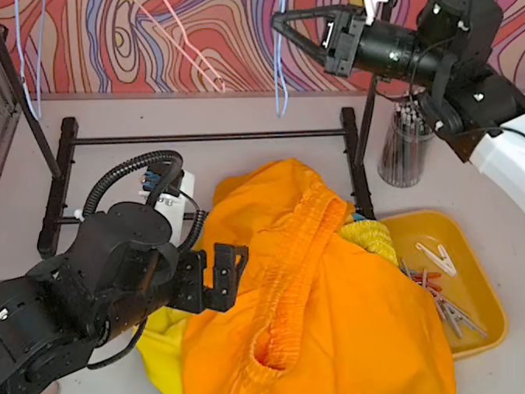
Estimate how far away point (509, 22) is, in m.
1.130
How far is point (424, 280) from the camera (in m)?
0.924
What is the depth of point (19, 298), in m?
0.448
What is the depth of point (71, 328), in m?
0.448
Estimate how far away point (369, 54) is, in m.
0.601
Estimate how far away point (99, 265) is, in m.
0.448
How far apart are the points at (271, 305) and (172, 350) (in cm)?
15.2
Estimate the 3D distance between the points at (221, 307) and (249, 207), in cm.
28.7
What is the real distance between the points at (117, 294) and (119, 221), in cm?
6.3
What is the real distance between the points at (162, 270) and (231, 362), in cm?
24.9
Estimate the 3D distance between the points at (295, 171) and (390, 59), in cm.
31.8
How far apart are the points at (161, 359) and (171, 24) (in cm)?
65.0
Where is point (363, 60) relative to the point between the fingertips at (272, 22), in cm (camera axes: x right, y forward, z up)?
9.6, -3.3, -4.7
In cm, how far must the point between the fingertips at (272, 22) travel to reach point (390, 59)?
13.8
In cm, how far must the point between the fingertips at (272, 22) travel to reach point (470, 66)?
21.6
